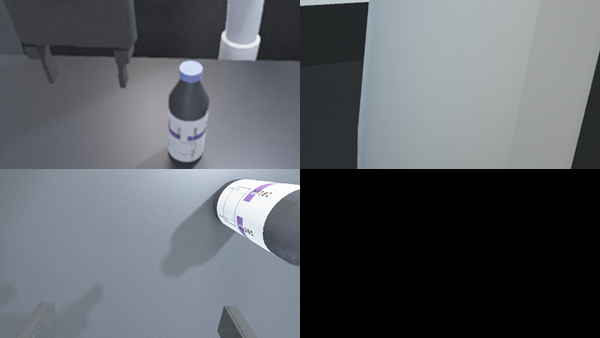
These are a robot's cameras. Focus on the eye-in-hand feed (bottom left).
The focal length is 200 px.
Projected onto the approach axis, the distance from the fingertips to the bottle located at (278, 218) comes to 6.0cm.
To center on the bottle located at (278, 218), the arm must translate right.
